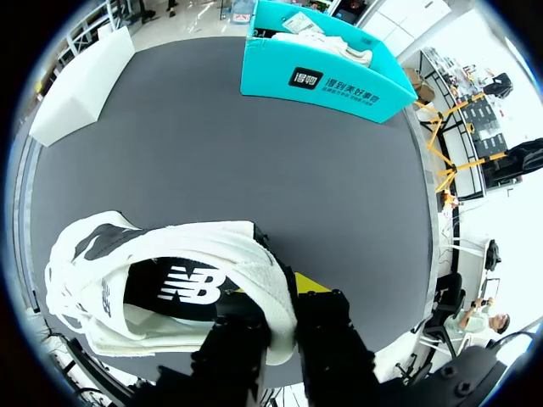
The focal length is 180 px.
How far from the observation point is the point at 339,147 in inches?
14.74

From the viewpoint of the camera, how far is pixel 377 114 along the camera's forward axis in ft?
1.250

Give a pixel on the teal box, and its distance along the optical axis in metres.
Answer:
(339,80), 0.281 metres

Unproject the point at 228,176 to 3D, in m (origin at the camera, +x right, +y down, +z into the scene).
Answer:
(-0.099, -0.057, 0.303)

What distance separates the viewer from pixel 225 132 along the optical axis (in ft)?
1.015

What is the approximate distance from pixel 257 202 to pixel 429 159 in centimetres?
66.6

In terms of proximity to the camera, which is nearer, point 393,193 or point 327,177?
point 327,177

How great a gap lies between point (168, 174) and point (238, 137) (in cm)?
15.1

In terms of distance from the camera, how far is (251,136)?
1.058 ft

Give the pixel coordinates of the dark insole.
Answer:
(182, 289)

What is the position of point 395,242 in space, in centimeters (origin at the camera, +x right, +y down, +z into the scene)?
(29.0, 8.9, 39.3)

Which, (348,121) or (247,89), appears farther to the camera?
(348,121)

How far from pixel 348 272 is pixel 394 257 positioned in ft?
0.520

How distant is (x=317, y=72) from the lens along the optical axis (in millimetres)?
263

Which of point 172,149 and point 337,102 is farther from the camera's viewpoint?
point 337,102

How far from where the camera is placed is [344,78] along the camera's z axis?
27.2cm

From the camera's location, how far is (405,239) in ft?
1.333

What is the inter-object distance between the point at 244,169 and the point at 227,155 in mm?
42

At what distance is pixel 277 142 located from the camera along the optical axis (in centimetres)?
33.5

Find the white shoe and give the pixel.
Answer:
(170,255)
